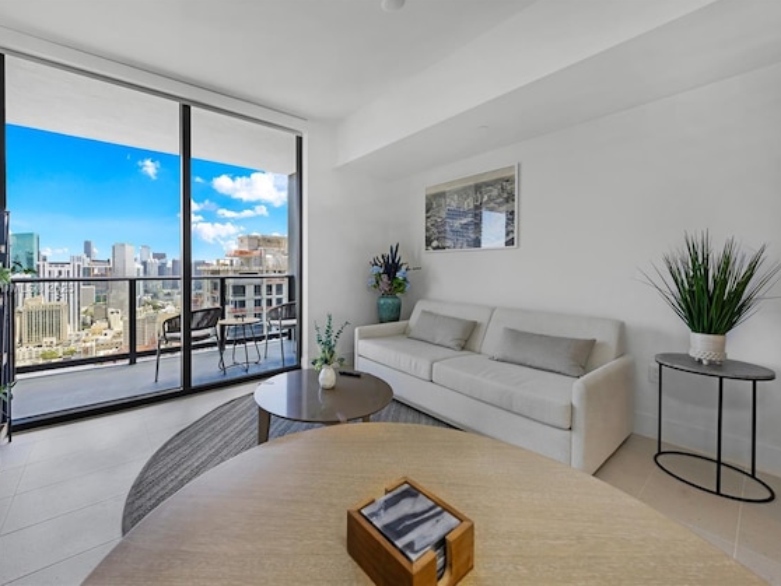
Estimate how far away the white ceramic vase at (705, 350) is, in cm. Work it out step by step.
Edges: (689, 348), (725, 348)
Physical span ≈ 20.2 cm
Span in the image = 725 - 689 = 36 px
Focal length ≈ 360 px
Distance from the camera = focal length · physical span / span in the image = 360 · 20.2 / 36 = 202.0 cm
